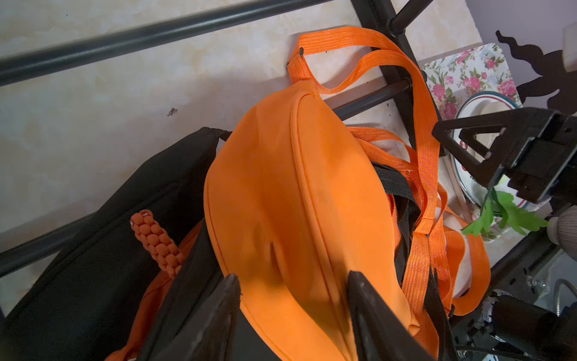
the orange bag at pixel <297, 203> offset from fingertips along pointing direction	0.8 in.
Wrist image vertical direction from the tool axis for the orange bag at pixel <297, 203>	Up.
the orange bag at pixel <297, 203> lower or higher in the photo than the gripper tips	Higher.
